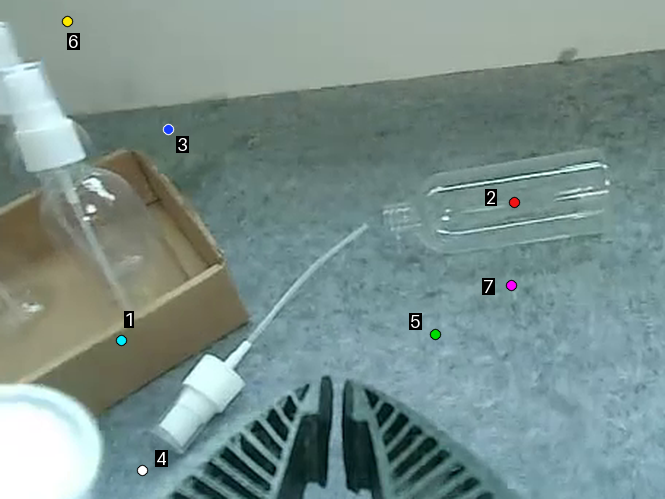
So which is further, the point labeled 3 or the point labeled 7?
The point labeled 3
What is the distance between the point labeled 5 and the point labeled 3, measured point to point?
Approx. 304 millimeters
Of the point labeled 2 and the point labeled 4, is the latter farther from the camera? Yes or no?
No
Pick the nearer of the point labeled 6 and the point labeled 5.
The point labeled 5
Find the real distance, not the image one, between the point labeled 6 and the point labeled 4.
Approx. 357 millimeters
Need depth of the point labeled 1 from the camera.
Approx. 307 millimeters
